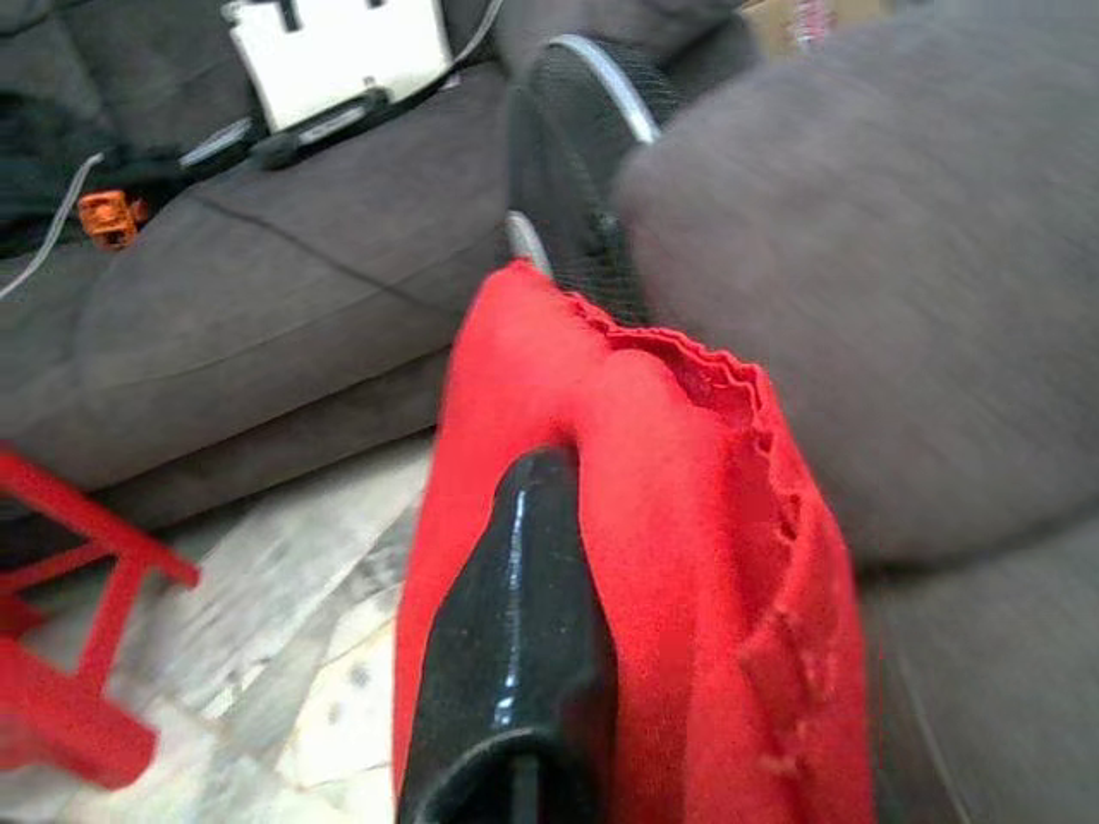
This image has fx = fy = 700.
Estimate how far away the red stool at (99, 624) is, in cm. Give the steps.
Physical span ≈ 34.2 cm
Edges: (99, 507), (99, 783)
Span in pixels = 783 − 507 = 276 px
Depth = focal length × physical span ÷ span in pixels = 700 × 34.2 ÷ 276 = 86.7 cm
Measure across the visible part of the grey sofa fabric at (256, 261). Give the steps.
Physical span ≈ 33.9 cm
Edges: (220, 177), (315, 400)
Span in pixels = √((315 − 220)² + (400 − 177)²) = 242 px
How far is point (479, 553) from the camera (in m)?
0.069
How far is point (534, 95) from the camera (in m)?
0.600
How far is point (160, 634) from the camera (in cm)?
100.1
